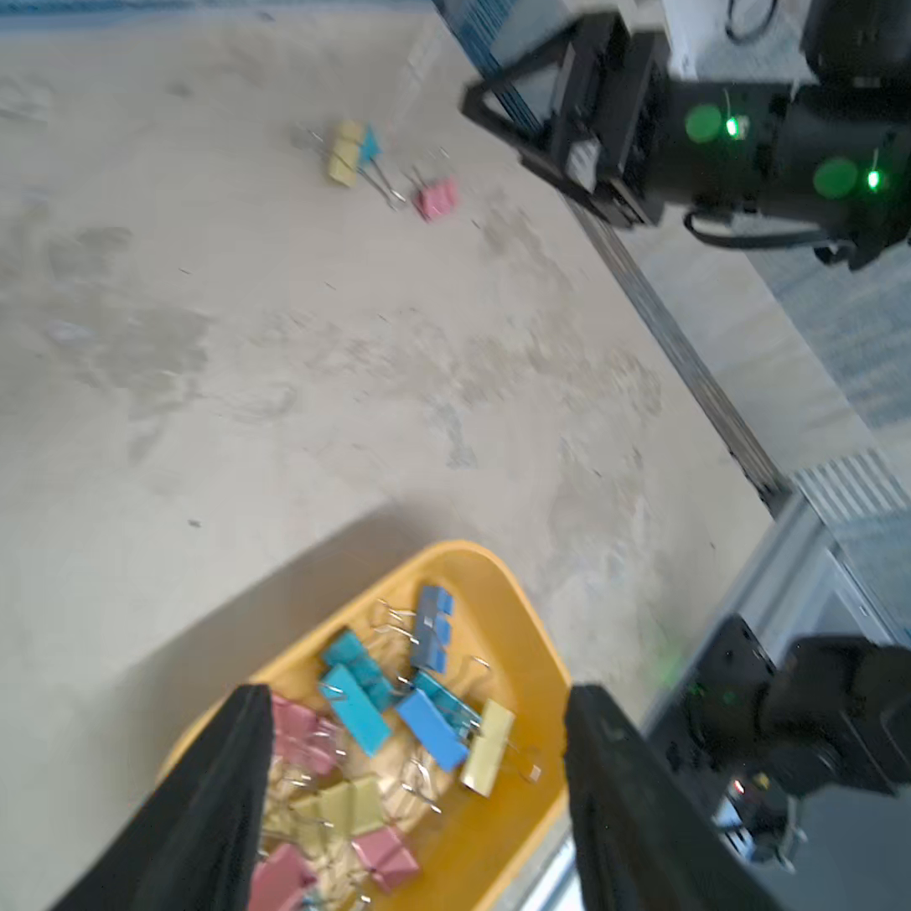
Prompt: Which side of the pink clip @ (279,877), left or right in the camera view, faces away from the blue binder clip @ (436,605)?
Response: left

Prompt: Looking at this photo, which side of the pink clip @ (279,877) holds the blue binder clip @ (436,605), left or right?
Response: right

